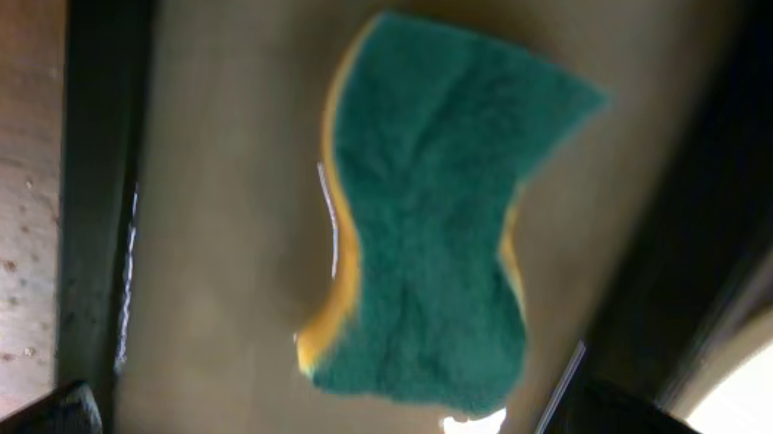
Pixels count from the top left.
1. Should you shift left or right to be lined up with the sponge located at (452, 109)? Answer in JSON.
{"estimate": "right"}
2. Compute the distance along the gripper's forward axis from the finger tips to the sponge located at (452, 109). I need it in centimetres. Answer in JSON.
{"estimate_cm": 6.0}
